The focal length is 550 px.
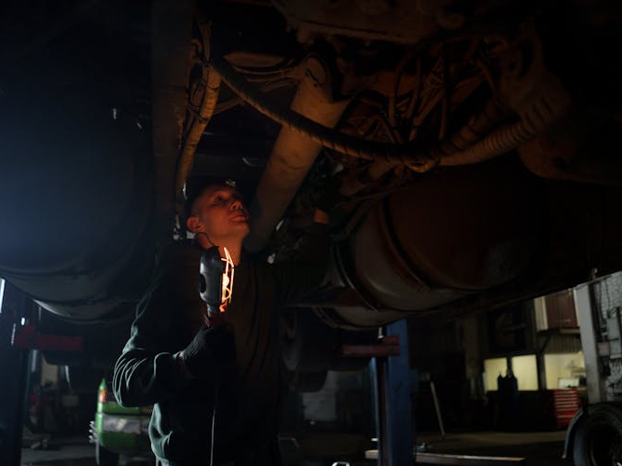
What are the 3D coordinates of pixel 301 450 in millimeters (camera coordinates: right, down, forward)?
(-139, 3232, 8186)

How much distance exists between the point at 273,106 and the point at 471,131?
1.69 ft

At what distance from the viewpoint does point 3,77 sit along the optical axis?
76.9 inches

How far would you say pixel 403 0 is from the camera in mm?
1180

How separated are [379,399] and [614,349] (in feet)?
15.5

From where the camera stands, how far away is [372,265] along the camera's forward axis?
7.63ft

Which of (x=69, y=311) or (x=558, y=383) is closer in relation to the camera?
(x=69, y=311)

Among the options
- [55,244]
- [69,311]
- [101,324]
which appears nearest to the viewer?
[55,244]

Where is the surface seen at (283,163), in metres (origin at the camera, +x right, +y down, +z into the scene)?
(-0.11, -0.26, 2.06)

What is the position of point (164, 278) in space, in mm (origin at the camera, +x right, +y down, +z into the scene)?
(-567, 175, 2128)

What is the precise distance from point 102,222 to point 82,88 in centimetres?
53

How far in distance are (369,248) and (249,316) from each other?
1.87 feet

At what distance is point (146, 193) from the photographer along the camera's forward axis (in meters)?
2.26

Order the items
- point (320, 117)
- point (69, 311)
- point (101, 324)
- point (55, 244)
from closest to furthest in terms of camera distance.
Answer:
point (320, 117), point (55, 244), point (69, 311), point (101, 324)

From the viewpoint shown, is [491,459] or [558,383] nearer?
[491,459]

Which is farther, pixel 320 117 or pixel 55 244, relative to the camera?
pixel 55 244

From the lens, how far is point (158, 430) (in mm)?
1983

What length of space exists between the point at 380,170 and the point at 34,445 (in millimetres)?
9873

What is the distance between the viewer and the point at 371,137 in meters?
1.98

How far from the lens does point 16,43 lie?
1580 mm

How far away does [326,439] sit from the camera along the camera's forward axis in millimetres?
9998

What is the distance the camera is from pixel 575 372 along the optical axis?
16300 mm

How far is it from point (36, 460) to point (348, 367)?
614 centimetres
